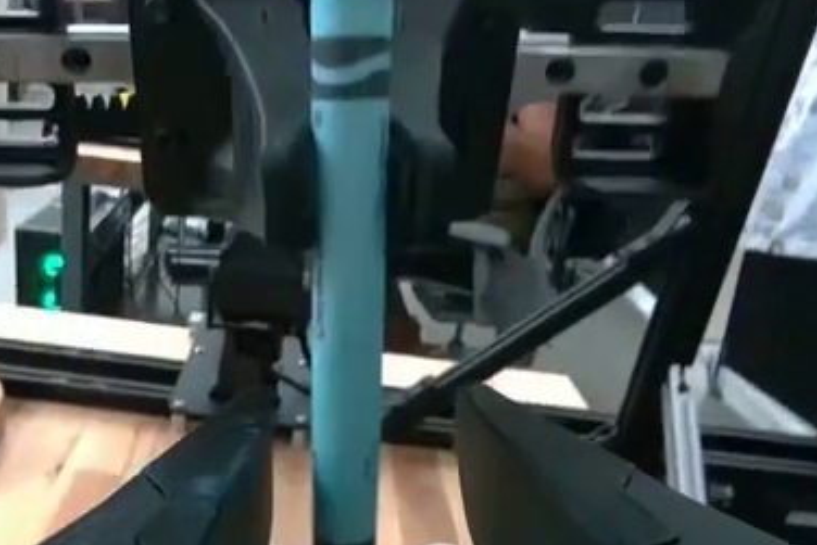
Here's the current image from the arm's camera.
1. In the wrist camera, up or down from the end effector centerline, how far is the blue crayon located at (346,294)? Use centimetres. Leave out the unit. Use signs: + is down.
-2.4
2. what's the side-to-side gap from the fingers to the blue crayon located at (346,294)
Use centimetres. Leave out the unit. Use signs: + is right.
-0.5
